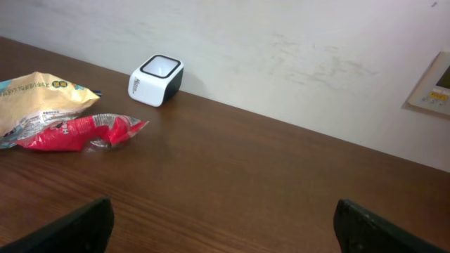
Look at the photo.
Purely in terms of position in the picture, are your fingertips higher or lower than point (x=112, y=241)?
higher
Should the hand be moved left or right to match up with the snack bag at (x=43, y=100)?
left
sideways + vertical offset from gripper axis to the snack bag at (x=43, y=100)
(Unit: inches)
left 11.3 in, down 1.6 in
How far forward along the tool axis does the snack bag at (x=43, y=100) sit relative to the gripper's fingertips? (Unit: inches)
10.6 in
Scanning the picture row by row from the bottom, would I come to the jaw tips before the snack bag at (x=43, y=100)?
yes
